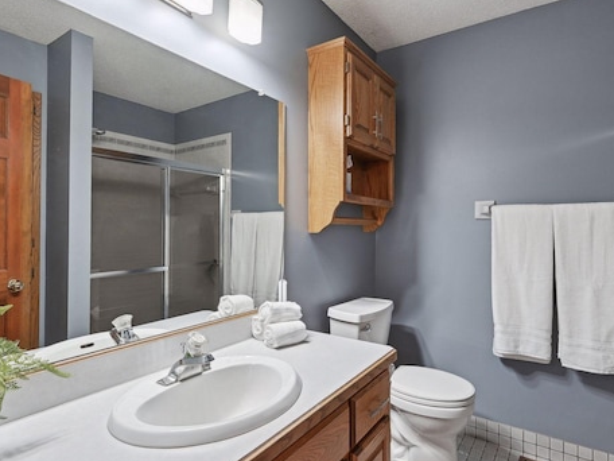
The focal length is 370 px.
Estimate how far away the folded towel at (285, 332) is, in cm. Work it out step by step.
Opposite edges: (262, 338), (308, 330)
Real span ≈ 17.1 cm
Span in the image = √((308 − 262)² + (338 − 330)²) = 47 px
Depth = focal length × real span / span in the image = 370 × 17.1 / 47 = 134.6 cm
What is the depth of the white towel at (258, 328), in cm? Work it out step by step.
Opposite edges: (258, 314), (257, 339)
Real span ≈ 9.7 cm
Span in the image = √((258 − 257)² + (339 − 314)²) = 25 px
Depth = focal length × real span / span in the image = 370 × 9.7 / 25 = 143.6 cm
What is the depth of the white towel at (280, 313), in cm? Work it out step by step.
Opposite edges: (257, 314), (301, 308)
Real span ≈ 17.2 cm
Span in the image = √((301 − 257)² + (314 − 308)²) = 44 px
Depth = focal length × real span / span in the image = 370 × 17.2 / 44 = 144.6 cm
